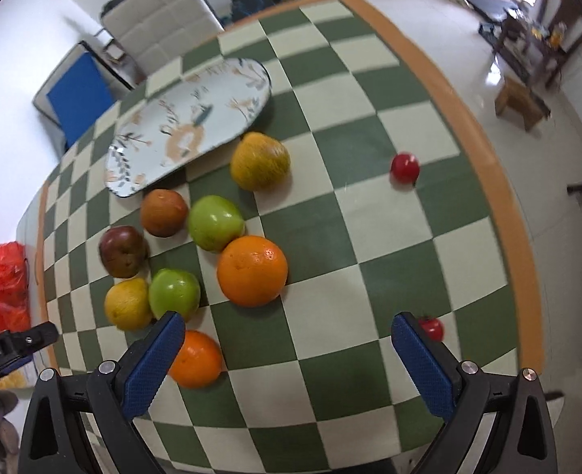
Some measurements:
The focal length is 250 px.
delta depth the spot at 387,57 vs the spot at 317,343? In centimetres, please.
3.6
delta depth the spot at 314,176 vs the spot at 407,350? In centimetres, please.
16.0
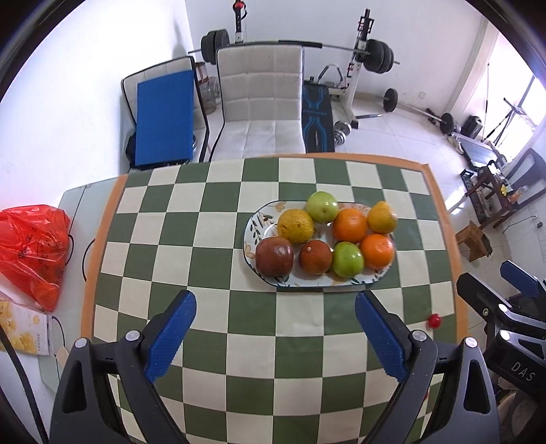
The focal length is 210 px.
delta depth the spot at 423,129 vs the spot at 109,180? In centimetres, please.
126.5
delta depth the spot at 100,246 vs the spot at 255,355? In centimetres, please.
7.5
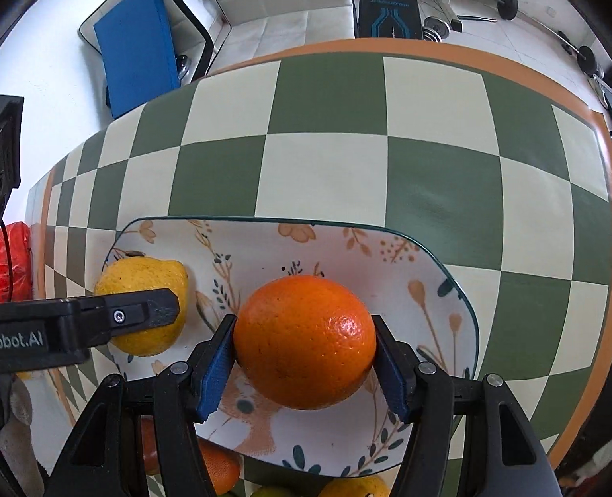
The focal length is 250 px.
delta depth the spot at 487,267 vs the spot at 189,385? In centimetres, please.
5.3
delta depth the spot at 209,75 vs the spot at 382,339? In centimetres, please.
8.4
